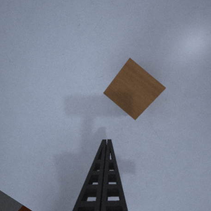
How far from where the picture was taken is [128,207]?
21.7cm

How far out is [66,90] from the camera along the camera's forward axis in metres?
0.197

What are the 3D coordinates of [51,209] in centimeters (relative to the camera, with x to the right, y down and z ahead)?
(-11.6, 23.0, 28.9)

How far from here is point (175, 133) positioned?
157mm

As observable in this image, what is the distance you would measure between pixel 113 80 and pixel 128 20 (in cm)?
8.4

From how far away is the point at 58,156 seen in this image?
23.9cm

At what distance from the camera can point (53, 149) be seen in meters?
0.240

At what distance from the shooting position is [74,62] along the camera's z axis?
0.592ft

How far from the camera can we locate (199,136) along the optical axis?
0.148m

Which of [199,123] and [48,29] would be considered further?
[48,29]

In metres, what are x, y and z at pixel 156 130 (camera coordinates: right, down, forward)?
(0.074, 0.035, 0.165)

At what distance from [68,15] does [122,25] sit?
0.248ft

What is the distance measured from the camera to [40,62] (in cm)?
19.9

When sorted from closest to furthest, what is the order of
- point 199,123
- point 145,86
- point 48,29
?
point 145,86, point 199,123, point 48,29

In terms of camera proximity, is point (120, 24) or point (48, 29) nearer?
point (120, 24)

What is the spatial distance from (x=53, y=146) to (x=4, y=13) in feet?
0.737

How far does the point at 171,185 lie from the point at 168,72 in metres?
0.170
